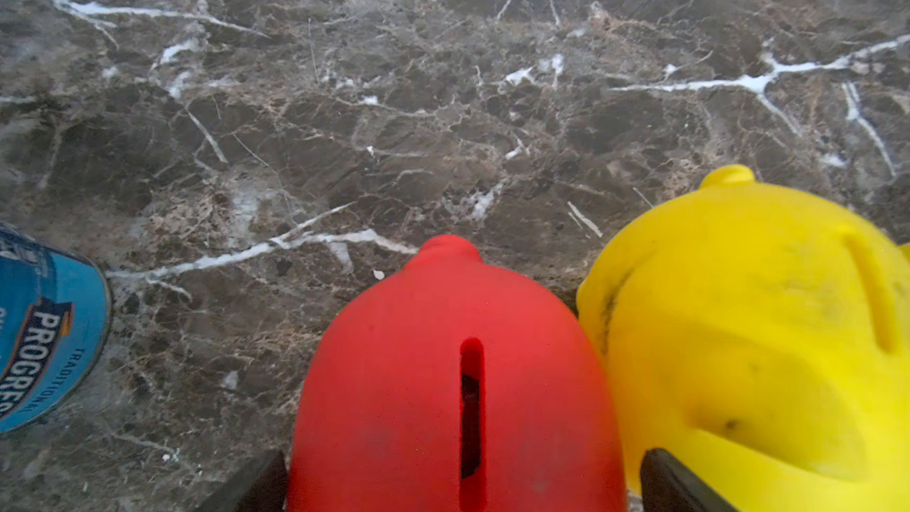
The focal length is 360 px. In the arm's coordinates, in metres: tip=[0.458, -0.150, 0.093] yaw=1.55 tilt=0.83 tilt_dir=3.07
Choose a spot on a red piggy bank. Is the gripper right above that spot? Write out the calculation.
Red piggy bank: pixel (457, 479)
Where the gripper would land: (462, 469)
Offset right in the image ≈ -0.002 m
Offset up in the image ≈ 0.001 m
Image right, in the arm's axes = (cos(yaw), sin(yaw)) = (cos(1.55), sin(1.55)) = (0.021, 1.000)
Image up, in the arm's axes = (-sin(yaw), cos(yaw)) = (-1.000, 0.021)
Move = offset right × image right + offset up × image up = -0.002 × (0.021, 1.000) + 0.001 × (-1.000, 0.021) = (-0.001, -0.002) m
New position = tip + move = (0.458, -0.150) + (-0.001, -0.002) = (0.457, -0.152) m
Length of the move = √((-0.001)² + (-0.002)²) = 0.002 m
Lined up (within 0.02 m)? 0.002 < 0.02, so yes
